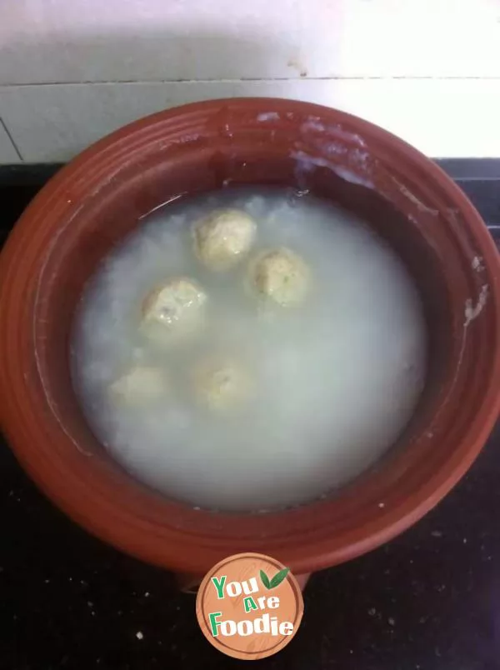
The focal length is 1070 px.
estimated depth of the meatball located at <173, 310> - 19.8 in
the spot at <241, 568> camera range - 16.7 in
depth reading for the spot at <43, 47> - 21.2 in
